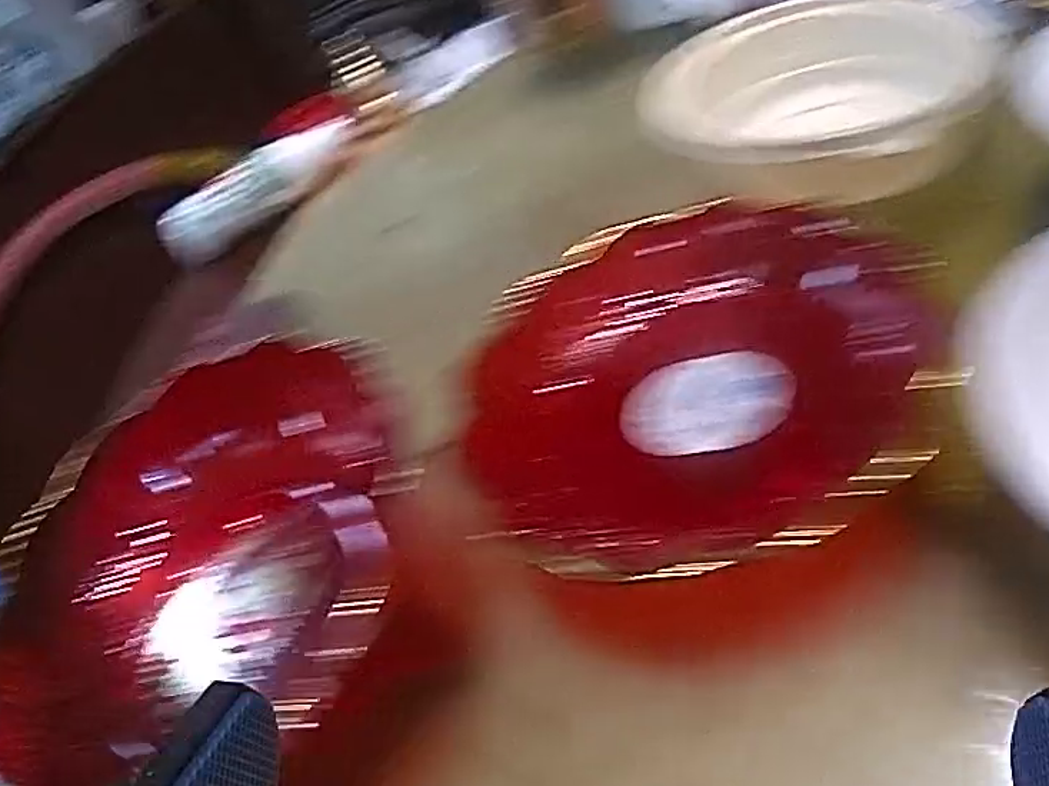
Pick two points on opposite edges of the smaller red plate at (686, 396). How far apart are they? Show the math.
True size ≈ 15.6 cm
Edges: (466, 455), (937, 317)
Apparent size = √((937 − 466)² + (455 − 317)²) = 491 px
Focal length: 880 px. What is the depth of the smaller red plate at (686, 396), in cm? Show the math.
Distance = focal length × true size ÷ apparent size = 880 × 15.6 ÷ 491 = 28.0 cm
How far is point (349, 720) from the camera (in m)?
0.294
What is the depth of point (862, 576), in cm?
27.2
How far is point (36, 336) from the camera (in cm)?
101.6
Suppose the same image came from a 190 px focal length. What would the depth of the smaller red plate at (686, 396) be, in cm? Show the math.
Distance = focal length × true size ÷ apparent size = 190 × 15.6 ÷ 491 = 6.0 cm
